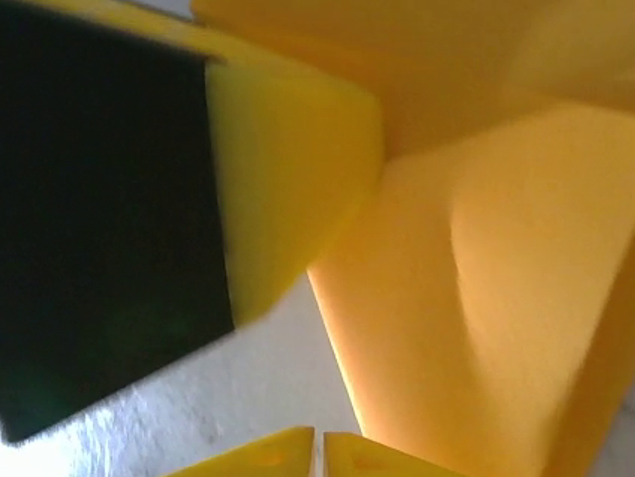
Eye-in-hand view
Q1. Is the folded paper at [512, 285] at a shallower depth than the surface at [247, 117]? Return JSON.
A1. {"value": false}

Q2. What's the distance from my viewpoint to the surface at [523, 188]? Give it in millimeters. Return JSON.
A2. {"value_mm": 87}

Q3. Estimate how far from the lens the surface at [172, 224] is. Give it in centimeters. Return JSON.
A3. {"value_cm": 7.0}

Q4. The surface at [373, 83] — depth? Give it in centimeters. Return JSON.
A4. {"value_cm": 10.1}

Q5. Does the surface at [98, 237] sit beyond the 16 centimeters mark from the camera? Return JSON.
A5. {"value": false}

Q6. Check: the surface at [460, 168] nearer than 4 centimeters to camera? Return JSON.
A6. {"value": false}

